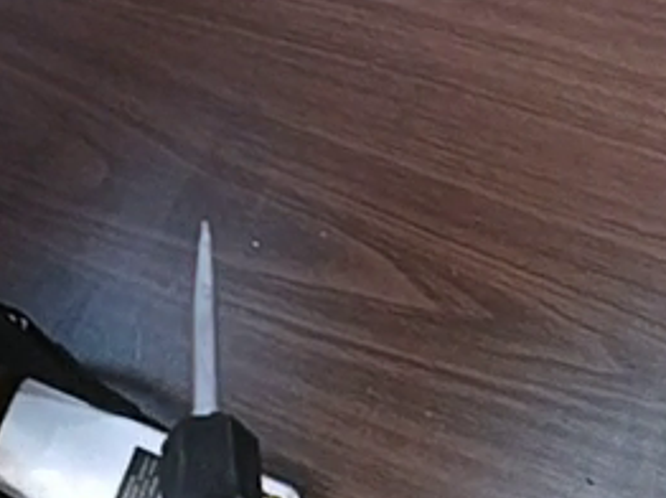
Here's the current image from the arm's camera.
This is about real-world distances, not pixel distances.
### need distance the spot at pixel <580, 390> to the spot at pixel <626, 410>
roughly 2.0 centimeters

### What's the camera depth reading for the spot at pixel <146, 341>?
roughly 38.0 centimeters

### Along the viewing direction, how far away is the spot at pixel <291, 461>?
roughly 34.4 centimeters

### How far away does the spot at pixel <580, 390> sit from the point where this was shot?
roughly 33.1 centimeters

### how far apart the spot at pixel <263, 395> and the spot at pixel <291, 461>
roughly 3.2 centimeters

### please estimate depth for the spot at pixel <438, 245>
roughly 37.1 centimeters

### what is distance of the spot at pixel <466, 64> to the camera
roughly 40.8 centimeters

